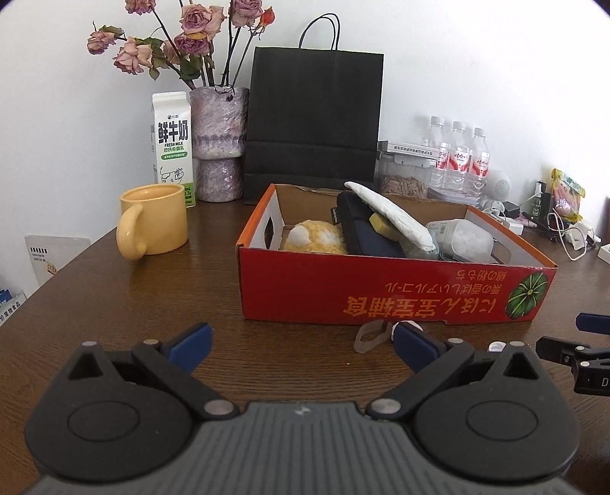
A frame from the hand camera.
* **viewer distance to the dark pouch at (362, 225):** 27 cm
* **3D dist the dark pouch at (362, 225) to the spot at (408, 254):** 5 cm
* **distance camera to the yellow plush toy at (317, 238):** 27 cm
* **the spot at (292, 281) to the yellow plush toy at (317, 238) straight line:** 6 cm
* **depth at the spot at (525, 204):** 64 cm
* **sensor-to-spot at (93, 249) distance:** 34 cm
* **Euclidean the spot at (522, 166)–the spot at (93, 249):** 102 cm
